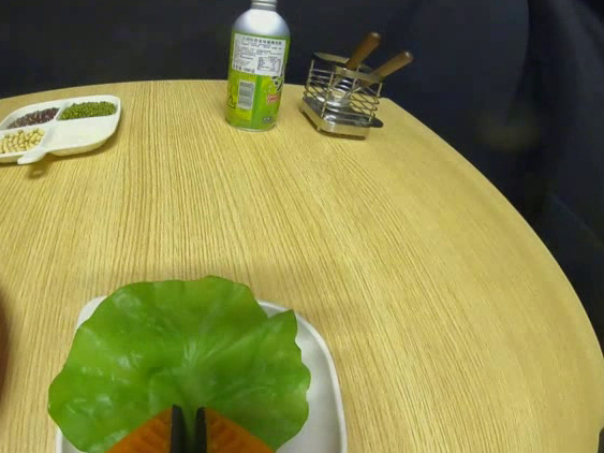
Q1. What distance is the green lettuce leaf at 181,357 from the camera at in millimetres? Leave out the unit.
A1. 134

Q2. How far does the camera sit from the spot at pixel 427,303 in millimetres? Leave out the unit.
A2. 241

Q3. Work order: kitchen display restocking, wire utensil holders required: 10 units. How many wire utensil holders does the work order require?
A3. The work order requires 10 units.

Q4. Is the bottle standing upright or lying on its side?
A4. Standing upright

Q5. Checking: how far is the green bottle at 258,62 from the green lettuce leaf at 181,357 in millimetres? Leave out the unit.
A5. 328

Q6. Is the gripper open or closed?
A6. Nearly closed

Q7. How much more depth does the green bottle at 258,62 have than the white tray at 325,406 in millimetres? Leave out the unit.
A7. 178

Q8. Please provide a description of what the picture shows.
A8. A wooden-topped table holds a green leaf on a white dish near the orange gripper fingers, with a divided white dish of beans, a green and silver bottle, and a wire holder containing wooden-handled items farther back.

